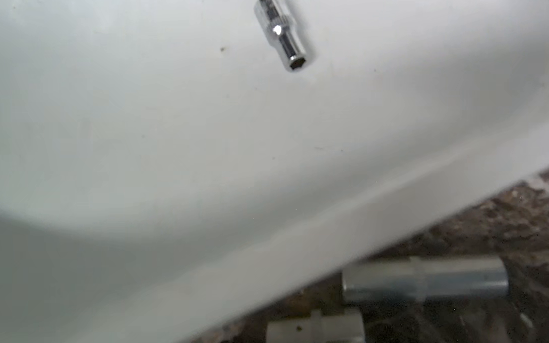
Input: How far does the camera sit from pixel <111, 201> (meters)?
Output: 0.117 m
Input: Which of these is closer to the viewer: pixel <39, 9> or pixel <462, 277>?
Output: Pixel <462, 277>
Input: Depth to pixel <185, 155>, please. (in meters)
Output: 0.117 m
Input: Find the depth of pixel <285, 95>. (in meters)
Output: 0.117 m
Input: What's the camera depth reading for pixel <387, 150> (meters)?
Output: 0.107 m
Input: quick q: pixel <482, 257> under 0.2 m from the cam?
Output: Yep
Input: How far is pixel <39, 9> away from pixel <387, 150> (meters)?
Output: 0.138 m
